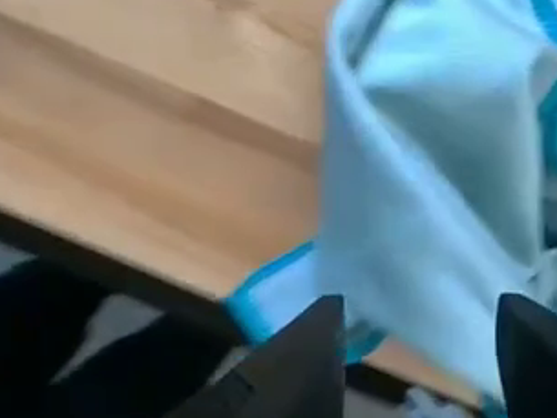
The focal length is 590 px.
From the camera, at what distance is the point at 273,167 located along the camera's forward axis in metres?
0.249

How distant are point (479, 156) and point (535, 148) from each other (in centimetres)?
1.8

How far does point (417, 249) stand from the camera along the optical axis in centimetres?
14.7

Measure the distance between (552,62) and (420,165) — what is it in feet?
0.155

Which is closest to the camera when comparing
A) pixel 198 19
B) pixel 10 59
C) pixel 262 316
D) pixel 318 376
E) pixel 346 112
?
pixel 318 376

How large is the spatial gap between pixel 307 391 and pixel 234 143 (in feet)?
0.610

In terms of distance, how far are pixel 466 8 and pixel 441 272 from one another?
0.073 meters

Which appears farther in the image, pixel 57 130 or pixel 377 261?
pixel 57 130

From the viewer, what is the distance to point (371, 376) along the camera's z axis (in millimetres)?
287

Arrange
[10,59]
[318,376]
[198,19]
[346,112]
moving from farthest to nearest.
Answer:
[10,59]
[198,19]
[346,112]
[318,376]

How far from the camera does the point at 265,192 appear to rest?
10.05 inches

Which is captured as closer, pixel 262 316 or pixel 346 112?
pixel 346 112

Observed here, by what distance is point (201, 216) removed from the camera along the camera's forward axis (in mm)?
270

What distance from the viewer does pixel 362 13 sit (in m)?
0.161

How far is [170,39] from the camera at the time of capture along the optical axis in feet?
0.775

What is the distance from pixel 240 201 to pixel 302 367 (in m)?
0.189

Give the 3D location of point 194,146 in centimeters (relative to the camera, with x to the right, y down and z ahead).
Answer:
(-3.3, -2.6, 25.5)

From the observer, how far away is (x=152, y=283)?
0.295 m

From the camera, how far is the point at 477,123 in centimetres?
15.2

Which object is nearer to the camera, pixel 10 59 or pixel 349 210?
pixel 349 210

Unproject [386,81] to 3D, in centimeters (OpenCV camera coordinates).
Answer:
(2.8, -3.3, 15.1)

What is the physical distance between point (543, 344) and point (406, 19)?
0.109 m

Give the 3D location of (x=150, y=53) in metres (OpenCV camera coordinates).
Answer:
(-0.048, -0.060, 0.241)
